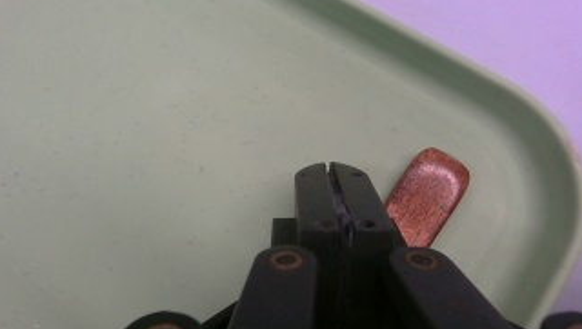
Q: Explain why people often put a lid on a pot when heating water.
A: A lid keeps heat in, so the water boils sooner.
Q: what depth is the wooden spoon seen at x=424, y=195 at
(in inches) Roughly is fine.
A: Somewhere near 4 inches.
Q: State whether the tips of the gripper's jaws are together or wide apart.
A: The tips of the jaws are together, with only a thin gap between them.
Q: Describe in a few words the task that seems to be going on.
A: Handling a wooden utensil on a tray
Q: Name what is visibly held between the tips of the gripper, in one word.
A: Nothing
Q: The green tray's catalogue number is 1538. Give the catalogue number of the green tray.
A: The green tray's catalogue number is 1538.
